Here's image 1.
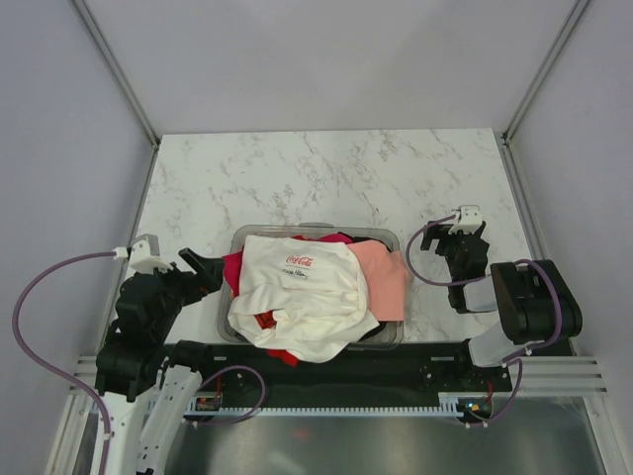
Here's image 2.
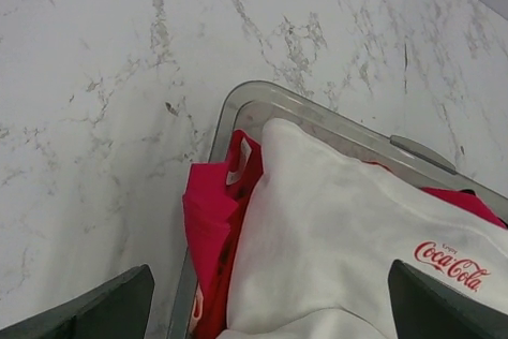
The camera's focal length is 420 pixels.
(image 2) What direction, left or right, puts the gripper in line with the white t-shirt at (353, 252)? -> Hmm, right.
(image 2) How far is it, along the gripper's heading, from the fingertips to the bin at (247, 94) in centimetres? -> It's 20.5 centimeters.
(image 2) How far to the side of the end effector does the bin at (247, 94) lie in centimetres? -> Probably 1.8 centimeters left.
